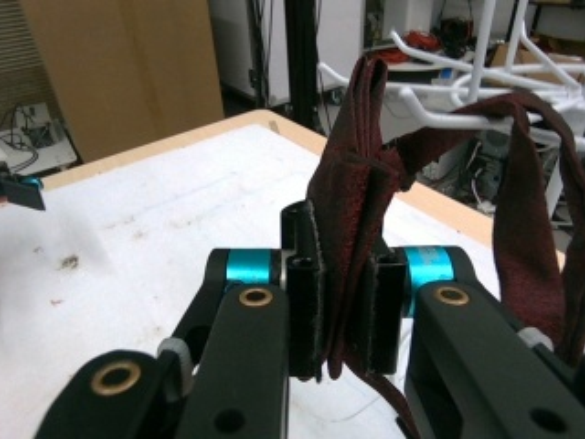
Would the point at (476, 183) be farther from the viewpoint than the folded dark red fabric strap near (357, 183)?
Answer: yes
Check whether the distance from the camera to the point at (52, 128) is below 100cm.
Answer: no
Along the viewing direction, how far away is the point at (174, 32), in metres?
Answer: 1.81
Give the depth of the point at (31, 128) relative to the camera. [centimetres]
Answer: 200
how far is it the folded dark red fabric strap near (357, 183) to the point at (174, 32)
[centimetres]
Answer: 200
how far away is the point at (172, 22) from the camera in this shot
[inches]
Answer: 70
